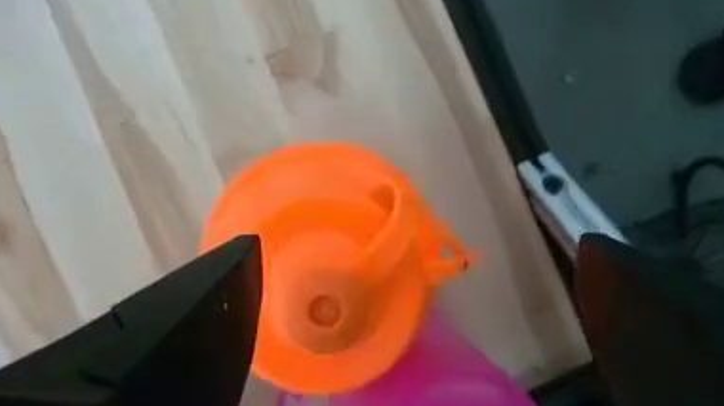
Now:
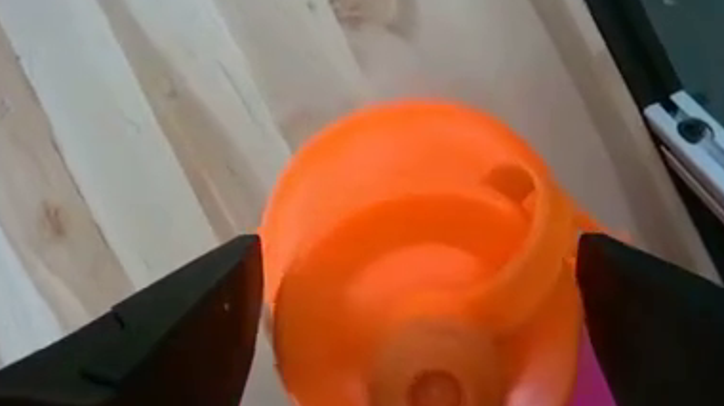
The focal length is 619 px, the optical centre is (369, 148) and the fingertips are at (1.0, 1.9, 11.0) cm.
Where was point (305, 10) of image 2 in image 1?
[245, 63]
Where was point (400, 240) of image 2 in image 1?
[313, 228]
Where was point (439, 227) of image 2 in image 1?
[339, 221]
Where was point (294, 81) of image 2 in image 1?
[231, 121]
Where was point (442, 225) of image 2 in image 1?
[341, 220]
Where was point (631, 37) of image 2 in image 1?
[510, 107]
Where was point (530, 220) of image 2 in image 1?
[390, 216]
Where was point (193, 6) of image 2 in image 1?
[147, 50]
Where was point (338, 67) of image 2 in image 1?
[269, 113]
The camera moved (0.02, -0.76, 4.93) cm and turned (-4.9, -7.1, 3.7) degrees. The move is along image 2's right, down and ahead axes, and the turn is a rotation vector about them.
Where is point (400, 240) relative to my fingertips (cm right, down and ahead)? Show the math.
Same point in image 1: (313, 228)
Lens distortion: small
Corrected for the turn = (313, 228) rotated by (4.9, 7.1, -3.7) degrees = (394, 175)
Disparity in y = 175 - 240 = -65 px
Pixels from centre = 175 - 148 = 27 px
Depth = (focal length · move down - pixels from centre · move ahead) / disparity = (619 · (-0.76) - 27 · 4.93) / (-65) = (-470.44 - 133.11) / (-65) = -603.55 / (-65) = 9.3 cm
Right of the camera = (x - centre x) · depth / focal length = (400 - 369) · 9.3 / 619 = 0.5 cm
Down from the camera = (y - centre y) · depth / focal length = (240 - 148) · 9.3 / 619 = 1.4 cm
From the fingertips = (right, down, depth) - fingertips = (0.5, 1.4, 9.3) - (1.0, 1.9, 11.0) = (-0.5, -0.5, -1.7) cm
Between the fingers? maybe
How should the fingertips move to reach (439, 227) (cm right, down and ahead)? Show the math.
Same point in image 1: (339, 221)
Lens distortion: small
Corrected for the turn = (339, 221) rotated by (4.9, 7.1, -3.7) degrees = (419, 167)
Disparity in y = 167 - 227 = -60 px
Pixels from centre = 167 - 148 = 19 px
Depth = (focal length · move down - pixels from centre · move ahead) / disparity = (619 · (-0.76) - 19 · 4.93) / (-60) = (-470.44 - 93.67) / (-60) = -564.11 / (-60) = 9.4 cm
Right of the camera = (x - centre x) · depth / focal length = (439 - 369) · 9.4 / 619 = 1.1 cm
Down from the camera = (y - centre y) · depth / focal length = (227 - 148) · 9.4 / 619 = 1.2 cm
From the fingertips = (right, down, depth) - fingertips = (1.1, 1.2, 9.4) - (1.0, 1.9, 11.0) = (0.1, -0.7, -1.6) cm
Between the fingers? maybe
